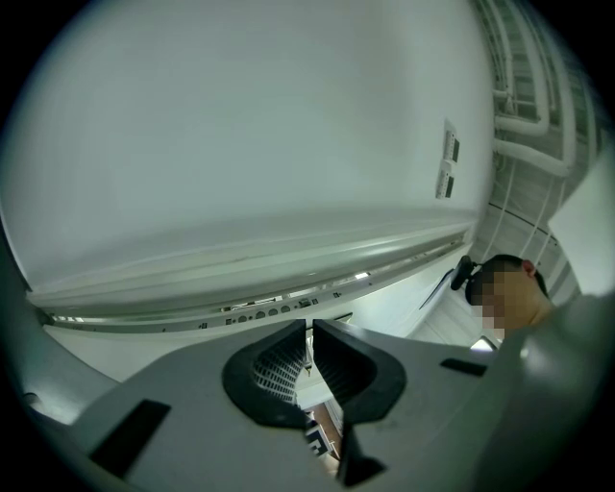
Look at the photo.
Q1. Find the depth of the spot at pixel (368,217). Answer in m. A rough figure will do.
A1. 0.26 m or so.

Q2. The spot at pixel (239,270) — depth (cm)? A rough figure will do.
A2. The depth is 21 cm.

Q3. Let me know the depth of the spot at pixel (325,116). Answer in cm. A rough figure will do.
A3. It's 15 cm away.

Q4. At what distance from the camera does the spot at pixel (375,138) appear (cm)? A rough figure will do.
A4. 19 cm or so.

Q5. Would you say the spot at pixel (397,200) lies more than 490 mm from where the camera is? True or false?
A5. false

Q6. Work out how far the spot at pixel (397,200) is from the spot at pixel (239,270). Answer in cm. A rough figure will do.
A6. Estimated: 32 cm.

